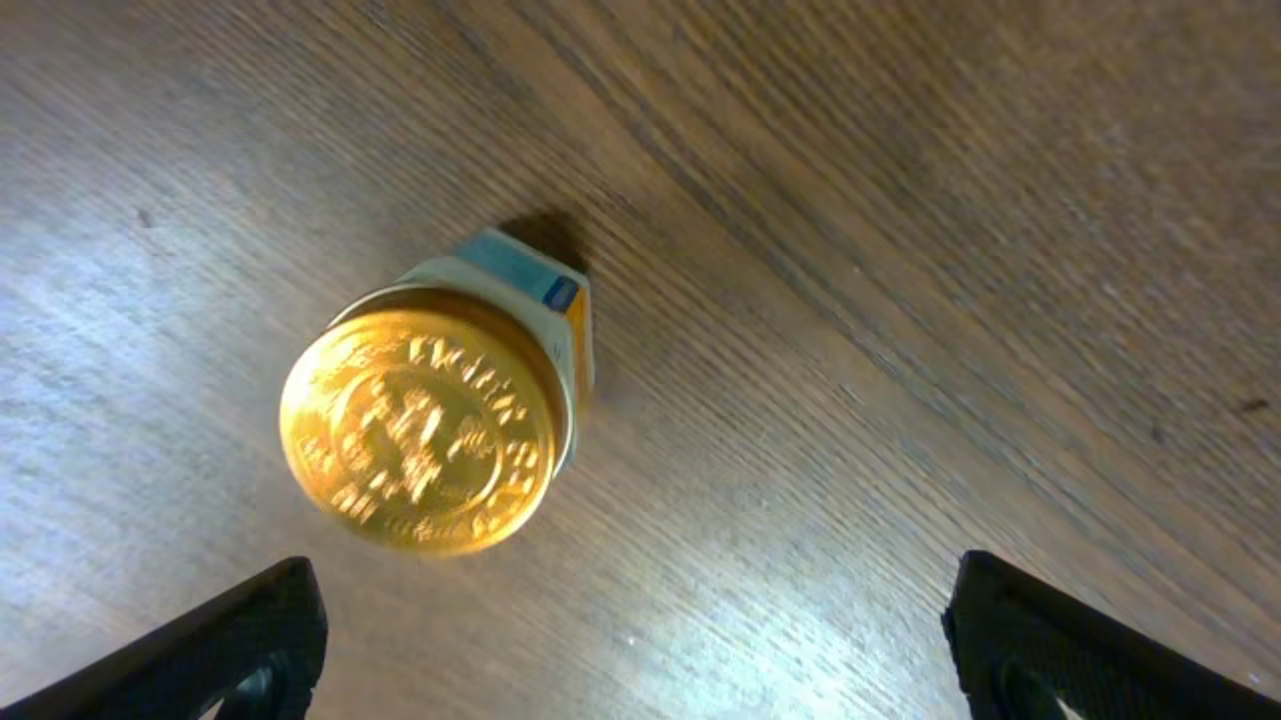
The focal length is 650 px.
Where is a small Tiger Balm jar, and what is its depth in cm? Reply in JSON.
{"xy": [437, 389], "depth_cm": 9.1}
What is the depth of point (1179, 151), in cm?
12.6
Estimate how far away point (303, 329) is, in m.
0.144
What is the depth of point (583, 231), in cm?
13.4
